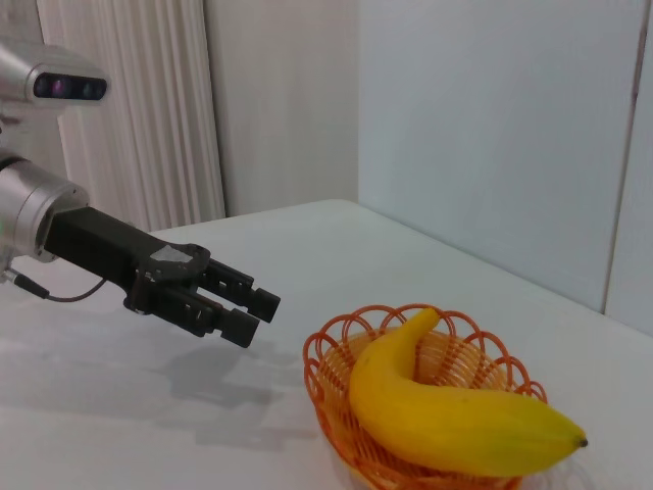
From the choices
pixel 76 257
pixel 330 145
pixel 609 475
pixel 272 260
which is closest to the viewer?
pixel 609 475

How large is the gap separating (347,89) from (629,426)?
0.925 meters

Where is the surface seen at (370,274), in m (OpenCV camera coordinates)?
(0.037, 0.027, 0.608)

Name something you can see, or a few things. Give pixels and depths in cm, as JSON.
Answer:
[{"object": "pale curtain", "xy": [132, 133], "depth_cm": 177.7}]

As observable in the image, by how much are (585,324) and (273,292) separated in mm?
268

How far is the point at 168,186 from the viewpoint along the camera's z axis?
6.354 ft

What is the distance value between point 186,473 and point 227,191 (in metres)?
1.707

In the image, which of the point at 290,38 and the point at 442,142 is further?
the point at 290,38

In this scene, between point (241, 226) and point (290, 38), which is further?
point (290, 38)

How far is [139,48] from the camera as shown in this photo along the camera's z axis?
1.665 m

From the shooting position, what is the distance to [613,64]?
0.467 m

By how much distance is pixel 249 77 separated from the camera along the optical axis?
63.32 inches

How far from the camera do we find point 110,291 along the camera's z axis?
0.587m

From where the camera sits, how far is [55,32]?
1.546 m

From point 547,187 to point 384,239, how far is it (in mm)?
208

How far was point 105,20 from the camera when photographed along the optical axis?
5.203ft

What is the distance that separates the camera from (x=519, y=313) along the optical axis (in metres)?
0.517

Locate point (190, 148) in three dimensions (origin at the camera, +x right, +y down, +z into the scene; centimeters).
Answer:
(-44.4, -30.4, 192.5)
